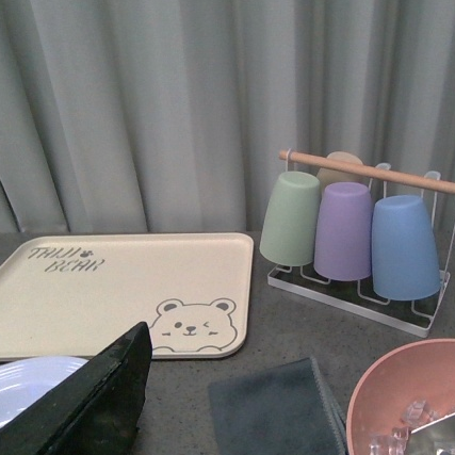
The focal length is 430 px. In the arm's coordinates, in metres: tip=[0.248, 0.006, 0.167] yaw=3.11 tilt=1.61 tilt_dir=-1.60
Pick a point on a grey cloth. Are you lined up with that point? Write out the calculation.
Grey cloth: at (277, 416)
Going straight down, the gripper lands: below the picture
Gap right in the picture ≈ -0.022 m
Gap up in the picture ≈ 0.211 m
Picture right, in the arm's axes = (cos(yaw), sin(yaw)) = (cos(3.11), sin(3.11)) = (-1.000, 0.032)
Picture up, in the arm's axes = (-sin(yaw), cos(yaw)) = (-0.032, -1.000)
Move = gap right × picture right + gap up × picture up = -0.022 × (-1.000, 0.032) + 0.211 × (-0.032, -1.000) = (0.015, -0.212) m
New position = tip + move = (0.248, 0.006) + (0.015, -0.212) = (0.263, -0.206) m
Distance to move = √(0.015² + (-0.212)²) = 0.213 m
Lined up (within 0.02 m)? 0.213 ≥ 0.02, so no
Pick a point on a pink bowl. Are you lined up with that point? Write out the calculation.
Pink bowl: at (450, 373)
Going straight down, the gripper lands: below the picture
Gap right in the picture ≈ 0.139 m
Gap up in the picture ≈ 0.209 m
Picture right, in the arm's axes = (cos(yaw), sin(yaw)) = (cos(3.11), sin(3.11)) = (-1.000, 0.032)
Picture up, in the arm's axes = (-sin(yaw), cos(yaw)) = (-0.032, -1.000)
Move = gap right × picture right + gap up × picture up = 0.139 × (-1.000, 0.032) + 0.209 × (-0.032, -1.000) = (-0.146, -0.205) m
New position = tip + move = (0.248, 0.006) + (-0.146, -0.205) = (0.102, -0.199) m
Distance to move = √((-0.146)² + (-0.205)²) = 0.252 m
Lined up (within 0.02 m)? 0.252 ≥ 0.02, so no
